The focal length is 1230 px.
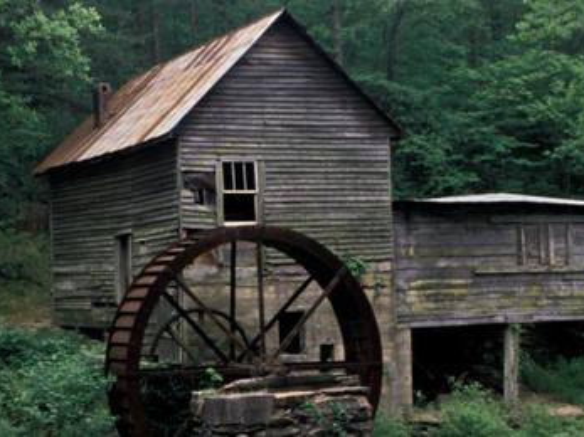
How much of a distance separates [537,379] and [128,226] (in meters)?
8.44

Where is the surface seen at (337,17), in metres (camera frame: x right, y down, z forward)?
(1.12, -5.04, 31.13)

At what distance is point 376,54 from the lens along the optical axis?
1374 inches

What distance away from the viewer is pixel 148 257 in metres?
17.7

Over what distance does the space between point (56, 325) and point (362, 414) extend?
7812 millimetres

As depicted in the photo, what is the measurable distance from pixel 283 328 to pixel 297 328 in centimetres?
138

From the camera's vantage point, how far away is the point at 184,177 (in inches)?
657

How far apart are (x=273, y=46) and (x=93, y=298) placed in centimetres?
511

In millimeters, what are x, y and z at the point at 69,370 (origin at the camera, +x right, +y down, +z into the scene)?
(-2697, 1852, 14814)

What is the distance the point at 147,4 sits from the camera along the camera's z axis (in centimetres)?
3592

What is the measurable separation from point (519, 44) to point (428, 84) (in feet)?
13.3

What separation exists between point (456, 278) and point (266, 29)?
195 inches

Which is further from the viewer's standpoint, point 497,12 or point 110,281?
point 497,12

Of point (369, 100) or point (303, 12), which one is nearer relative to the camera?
point (369, 100)

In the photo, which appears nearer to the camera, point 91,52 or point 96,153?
point 96,153

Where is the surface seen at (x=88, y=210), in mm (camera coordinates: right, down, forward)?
(-3264, -121, 19579)

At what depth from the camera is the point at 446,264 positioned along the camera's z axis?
753 inches

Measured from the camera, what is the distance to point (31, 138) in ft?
89.4

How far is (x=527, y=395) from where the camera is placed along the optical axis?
860 inches

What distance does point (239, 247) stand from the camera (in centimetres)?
1722

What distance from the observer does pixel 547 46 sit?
1432 inches
